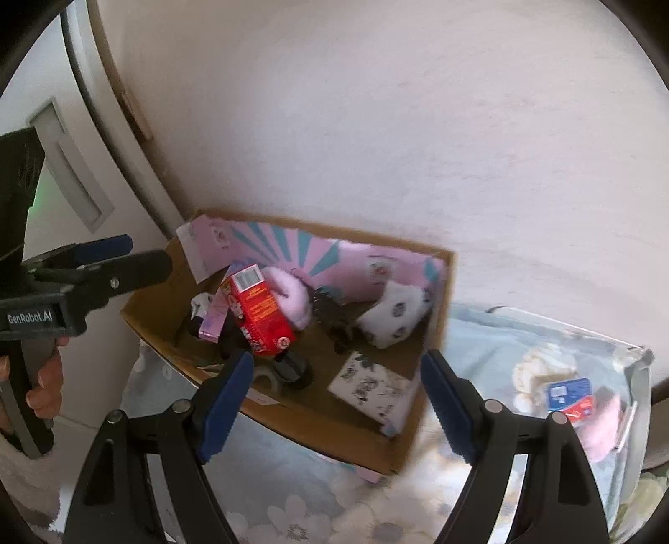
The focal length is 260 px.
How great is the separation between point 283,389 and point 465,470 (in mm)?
208

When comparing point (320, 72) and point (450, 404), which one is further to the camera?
point (320, 72)

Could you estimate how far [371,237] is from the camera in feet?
0.713

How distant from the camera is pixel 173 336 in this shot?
0.295 meters

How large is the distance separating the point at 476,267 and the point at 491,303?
0.051m

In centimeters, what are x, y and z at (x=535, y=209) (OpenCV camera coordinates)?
(14.2, -5.1, 13.3)

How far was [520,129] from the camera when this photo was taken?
104 millimetres

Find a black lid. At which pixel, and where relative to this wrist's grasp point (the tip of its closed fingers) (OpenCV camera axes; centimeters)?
[295, 368], offset (-3.7, 4.5, 10.1)

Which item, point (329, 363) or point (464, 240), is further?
point (329, 363)

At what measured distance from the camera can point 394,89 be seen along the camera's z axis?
123mm

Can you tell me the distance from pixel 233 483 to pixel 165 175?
1.292ft

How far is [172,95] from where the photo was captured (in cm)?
16.9

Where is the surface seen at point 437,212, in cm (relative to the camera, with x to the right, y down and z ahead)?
(7.9, -5.3, 17.8)

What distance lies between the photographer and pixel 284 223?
243mm

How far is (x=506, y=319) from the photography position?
8.80 inches

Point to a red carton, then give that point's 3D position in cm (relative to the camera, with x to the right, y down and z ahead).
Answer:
[261, 308], at (-6.6, 2.4, 22.9)

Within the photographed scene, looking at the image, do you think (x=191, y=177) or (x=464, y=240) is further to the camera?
(x=191, y=177)

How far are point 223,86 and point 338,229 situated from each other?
0.550ft

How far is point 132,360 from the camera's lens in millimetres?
289
